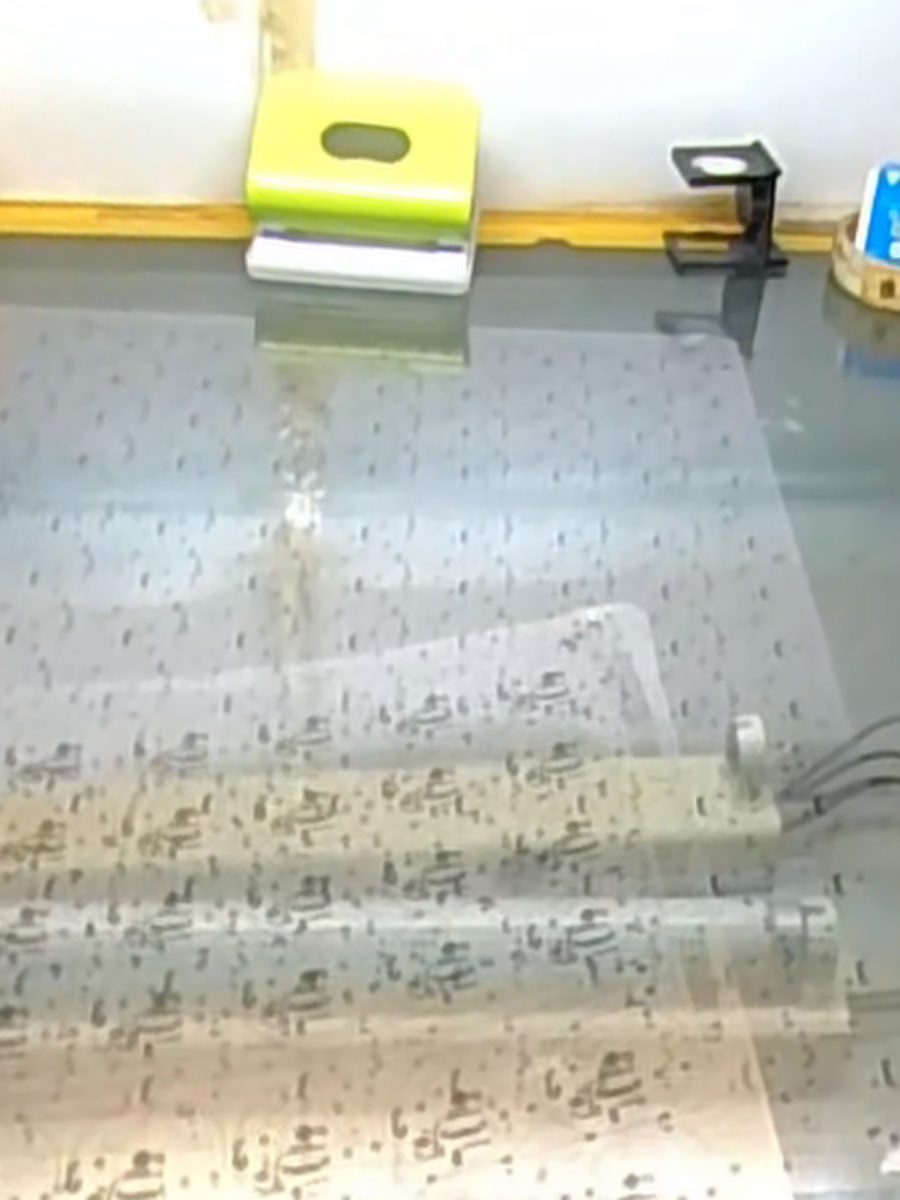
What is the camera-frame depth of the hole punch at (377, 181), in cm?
68.2
